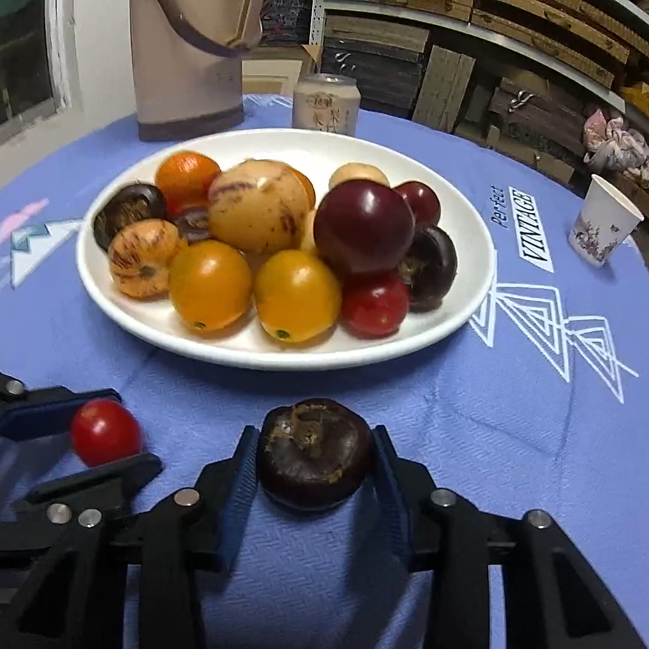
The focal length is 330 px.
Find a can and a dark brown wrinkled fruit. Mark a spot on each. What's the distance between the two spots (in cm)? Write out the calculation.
Can: at (326, 102), depth ≈ 23.3 cm
Dark brown wrinkled fruit: at (316, 452), depth ≈ 10.5 cm
Difference in the image plane ≈ 25.7 cm
Depth difference = 23.3 − 10.5 = 12.8 cm
Total distance = √(difference in the image plane² + depth difference²) = √(25.7² + 12.8²) = 28.7 cm
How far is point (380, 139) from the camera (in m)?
0.346
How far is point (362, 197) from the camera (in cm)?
11.0
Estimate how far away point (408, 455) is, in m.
0.131
